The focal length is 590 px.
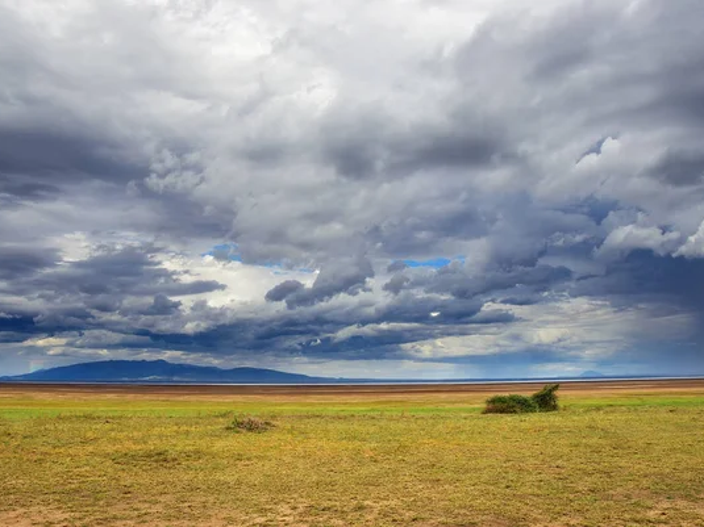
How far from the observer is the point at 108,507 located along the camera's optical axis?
1863 cm

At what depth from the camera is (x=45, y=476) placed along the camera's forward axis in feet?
78.5

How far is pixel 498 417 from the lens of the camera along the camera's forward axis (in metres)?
51.0

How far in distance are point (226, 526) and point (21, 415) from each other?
155 ft

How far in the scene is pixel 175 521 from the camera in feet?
55.8

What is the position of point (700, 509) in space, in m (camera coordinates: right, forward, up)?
(10.34, 17.69, -7.31)

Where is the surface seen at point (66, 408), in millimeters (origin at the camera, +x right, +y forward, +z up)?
(-38065, 78312, -19364)

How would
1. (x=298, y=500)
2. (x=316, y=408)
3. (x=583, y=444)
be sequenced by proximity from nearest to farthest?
1. (x=298, y=500)
2. (x=583, y=444)
3. (x=316, y=408)

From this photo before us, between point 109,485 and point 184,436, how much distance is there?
16085 millimetres

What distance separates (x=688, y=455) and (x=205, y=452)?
2356 centimetres

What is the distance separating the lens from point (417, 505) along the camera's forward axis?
735 inches

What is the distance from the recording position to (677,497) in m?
19.3

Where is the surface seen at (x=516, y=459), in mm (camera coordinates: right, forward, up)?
(7640, 27606, -9136)

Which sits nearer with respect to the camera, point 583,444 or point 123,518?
point 123,518

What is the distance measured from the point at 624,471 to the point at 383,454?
11.2m

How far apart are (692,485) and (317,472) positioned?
13979 millimetres

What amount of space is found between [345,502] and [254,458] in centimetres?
1124

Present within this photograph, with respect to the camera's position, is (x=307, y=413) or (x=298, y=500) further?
(x=307, y=413)

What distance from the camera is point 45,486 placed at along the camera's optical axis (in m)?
21.8

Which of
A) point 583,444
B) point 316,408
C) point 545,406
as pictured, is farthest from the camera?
point 316,408

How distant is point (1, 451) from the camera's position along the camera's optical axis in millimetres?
30681

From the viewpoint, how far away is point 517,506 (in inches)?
719

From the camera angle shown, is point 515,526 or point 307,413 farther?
point 307,413
